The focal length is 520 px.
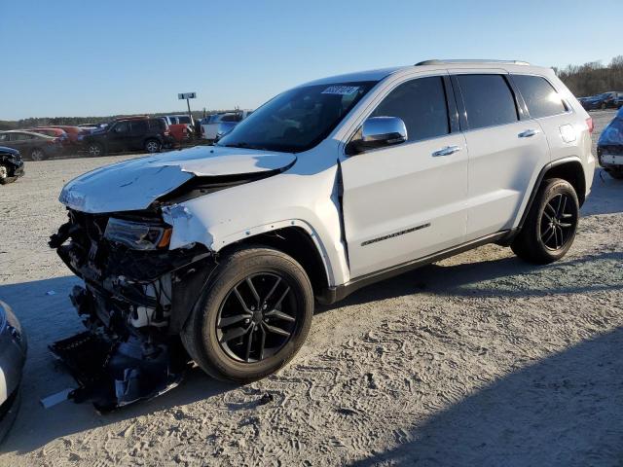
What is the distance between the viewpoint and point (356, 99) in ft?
12.6

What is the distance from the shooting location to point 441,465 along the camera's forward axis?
2.47 metres

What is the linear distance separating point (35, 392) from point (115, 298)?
90 centimetres

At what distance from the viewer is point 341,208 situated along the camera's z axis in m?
3.53

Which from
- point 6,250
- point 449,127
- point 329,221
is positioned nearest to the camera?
point 329,221

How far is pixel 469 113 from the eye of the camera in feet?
14.3

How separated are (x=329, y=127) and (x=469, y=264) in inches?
98.8

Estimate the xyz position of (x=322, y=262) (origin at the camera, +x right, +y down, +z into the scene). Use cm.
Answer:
(8, 19, 350)

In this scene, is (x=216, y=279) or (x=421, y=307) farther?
(x=421, y=307)

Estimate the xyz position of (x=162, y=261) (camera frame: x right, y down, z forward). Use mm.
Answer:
(-843, 156, 2920)

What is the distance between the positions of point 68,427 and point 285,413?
126 cm

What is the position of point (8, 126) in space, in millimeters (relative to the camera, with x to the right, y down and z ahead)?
(-34742, -12213, 59312)

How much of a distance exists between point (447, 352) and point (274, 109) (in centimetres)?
248

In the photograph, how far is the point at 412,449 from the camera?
102 inches

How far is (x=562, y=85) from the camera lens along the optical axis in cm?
526

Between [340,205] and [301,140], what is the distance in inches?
23.7

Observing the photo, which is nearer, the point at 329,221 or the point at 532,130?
the point at 329,221

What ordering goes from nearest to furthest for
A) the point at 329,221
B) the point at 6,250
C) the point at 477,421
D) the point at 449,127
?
the point at 477,421 < the point at 329,221 < the point at 449,127 < the point at 6,250

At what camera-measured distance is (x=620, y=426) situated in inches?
103

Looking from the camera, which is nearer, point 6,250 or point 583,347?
point 583,347

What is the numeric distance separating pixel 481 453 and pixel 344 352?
1.30 meters

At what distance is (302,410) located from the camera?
9.86 ft

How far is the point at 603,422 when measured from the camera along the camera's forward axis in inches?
105
